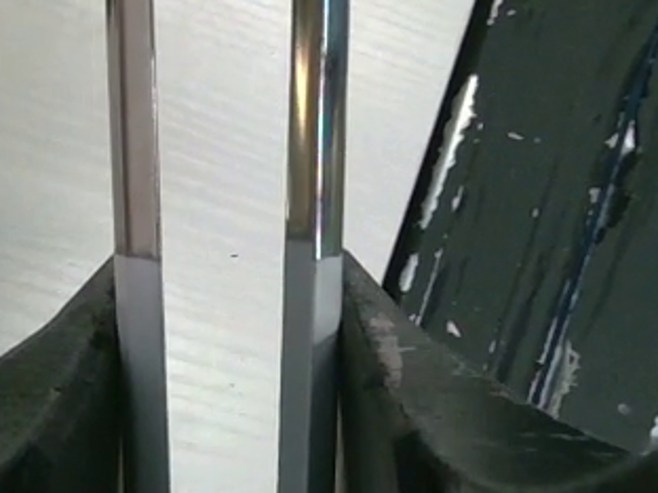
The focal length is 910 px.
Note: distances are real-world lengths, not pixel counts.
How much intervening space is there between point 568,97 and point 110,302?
0.210 m

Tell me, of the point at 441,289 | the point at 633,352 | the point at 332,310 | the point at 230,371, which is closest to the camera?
the point at 332,310

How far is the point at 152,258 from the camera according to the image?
0.107m

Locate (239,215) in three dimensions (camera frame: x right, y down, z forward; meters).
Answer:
(-0.025, -0.009, 0.252)

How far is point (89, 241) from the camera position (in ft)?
0.772

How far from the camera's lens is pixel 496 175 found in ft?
0.933

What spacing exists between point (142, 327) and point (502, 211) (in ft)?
0.649

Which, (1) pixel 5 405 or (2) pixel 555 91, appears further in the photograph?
(2) pixel 555 91

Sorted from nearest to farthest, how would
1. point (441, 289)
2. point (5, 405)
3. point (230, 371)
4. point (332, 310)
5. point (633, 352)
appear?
point (5, 405), point (332, 310), point (230, 371), point (441, 289), point (633, 352)

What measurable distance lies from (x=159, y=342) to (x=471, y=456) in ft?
0.157

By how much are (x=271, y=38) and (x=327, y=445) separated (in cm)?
15.5

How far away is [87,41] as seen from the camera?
0.732 feet

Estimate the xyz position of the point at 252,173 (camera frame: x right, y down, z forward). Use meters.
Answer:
(-0.022, -0.020, 0.251)

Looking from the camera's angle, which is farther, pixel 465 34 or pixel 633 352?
pixel 633 352

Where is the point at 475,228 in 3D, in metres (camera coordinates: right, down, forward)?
(0.044, -0.006, 0.285)

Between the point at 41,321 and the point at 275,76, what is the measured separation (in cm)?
9.0

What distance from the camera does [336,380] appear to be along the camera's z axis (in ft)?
0.356

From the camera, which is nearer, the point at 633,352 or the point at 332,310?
the point at 332,310

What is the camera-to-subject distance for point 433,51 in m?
0.267

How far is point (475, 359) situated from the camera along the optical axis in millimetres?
296

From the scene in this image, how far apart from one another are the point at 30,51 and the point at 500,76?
0.139 meters

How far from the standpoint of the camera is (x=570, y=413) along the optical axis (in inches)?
12.34

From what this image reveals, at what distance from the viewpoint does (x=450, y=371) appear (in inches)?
3.83
